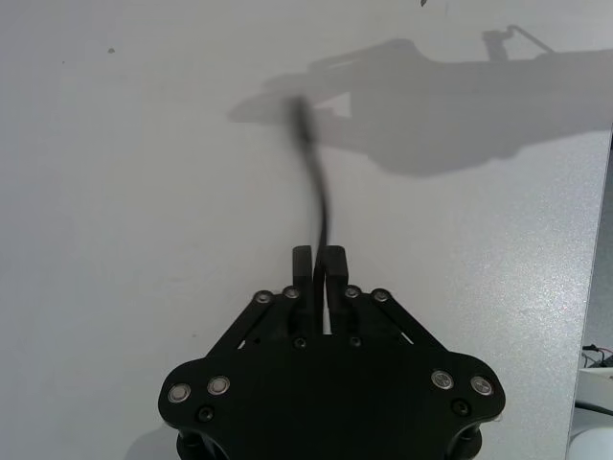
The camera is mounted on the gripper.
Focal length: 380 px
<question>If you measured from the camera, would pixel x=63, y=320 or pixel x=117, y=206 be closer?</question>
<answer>pixel x=63, y=320</answer>
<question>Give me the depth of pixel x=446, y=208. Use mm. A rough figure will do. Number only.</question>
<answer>210</answer>
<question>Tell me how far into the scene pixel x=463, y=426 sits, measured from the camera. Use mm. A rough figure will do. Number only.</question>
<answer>95</answer>
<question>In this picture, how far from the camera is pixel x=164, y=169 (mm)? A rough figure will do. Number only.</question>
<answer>251</answer>
